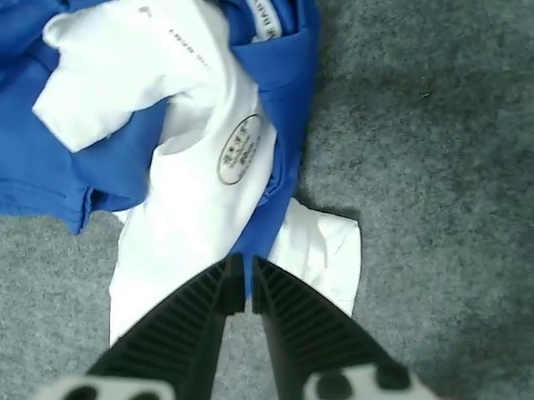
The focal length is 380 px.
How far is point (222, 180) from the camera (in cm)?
16.4
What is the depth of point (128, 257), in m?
0.190
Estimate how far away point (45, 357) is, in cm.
27.9
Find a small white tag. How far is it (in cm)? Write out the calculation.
Location: (268, 24)
Edge pixels: (255, 20), (278, 17)
Span in pixels = √((278 - 255)² + (20 - 17)²) = 23 px
True span ≈ 1.0 cm
Depth = focal length × true span / span in pixels = 380 × 1.0 / 23 = 16.5 cm
